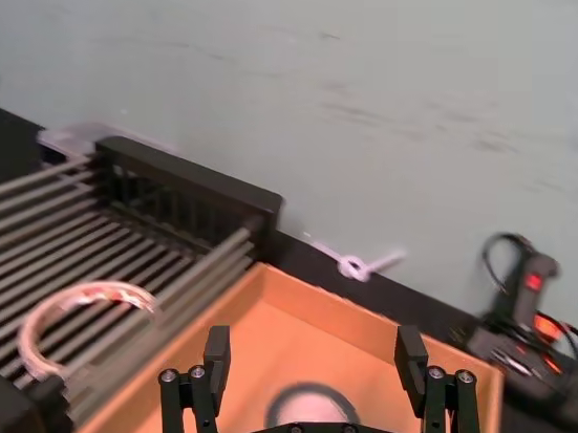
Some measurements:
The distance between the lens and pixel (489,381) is 11.3 in.
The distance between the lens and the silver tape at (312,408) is 10.4 in.
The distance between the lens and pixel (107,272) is 14.7 in.
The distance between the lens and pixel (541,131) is 11.9 in.
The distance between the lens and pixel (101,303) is 13.1 in.
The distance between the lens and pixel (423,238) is 15.3 in.
